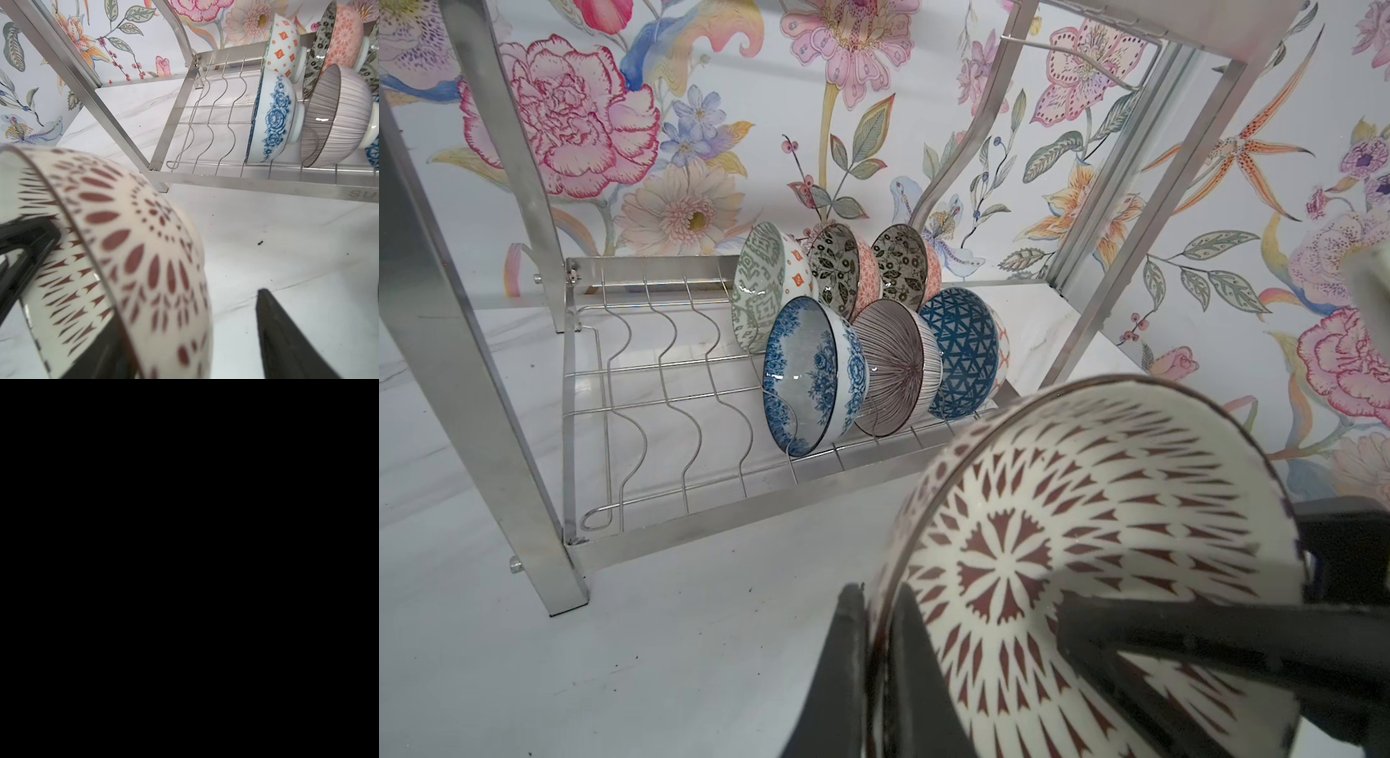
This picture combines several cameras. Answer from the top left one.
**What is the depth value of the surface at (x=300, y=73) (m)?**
about 0.30 m

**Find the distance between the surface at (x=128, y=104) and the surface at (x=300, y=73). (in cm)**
about 43 cm

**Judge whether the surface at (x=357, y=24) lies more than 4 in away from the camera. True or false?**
true

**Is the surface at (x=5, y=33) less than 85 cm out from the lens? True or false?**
true

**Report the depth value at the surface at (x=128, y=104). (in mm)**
about 572 mm

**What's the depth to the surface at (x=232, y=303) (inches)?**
about 10 in

